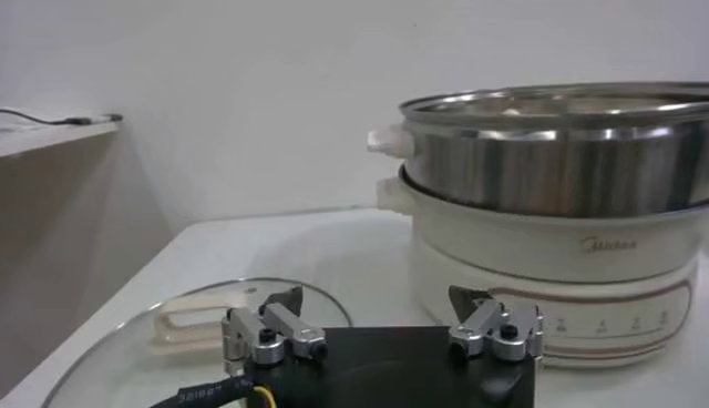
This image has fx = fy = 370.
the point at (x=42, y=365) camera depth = 37.8cm.
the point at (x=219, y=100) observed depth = 66.2cm.
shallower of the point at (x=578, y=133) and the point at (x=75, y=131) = The point at (x=578, y=133).
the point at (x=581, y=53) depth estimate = 62.9cm.
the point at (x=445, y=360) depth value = 15.0cm.
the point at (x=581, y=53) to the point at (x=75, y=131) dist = 85.9cm.
